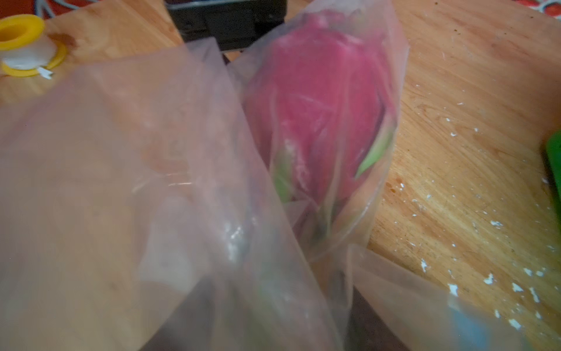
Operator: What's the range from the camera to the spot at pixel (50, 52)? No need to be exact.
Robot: about 210 millimetres
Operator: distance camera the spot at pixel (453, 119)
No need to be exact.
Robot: about 204 millimetres
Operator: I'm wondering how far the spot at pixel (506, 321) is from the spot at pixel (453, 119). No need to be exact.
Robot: about 165 millimetres
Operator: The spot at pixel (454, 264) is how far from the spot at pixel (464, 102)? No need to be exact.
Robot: about 172 millimetres
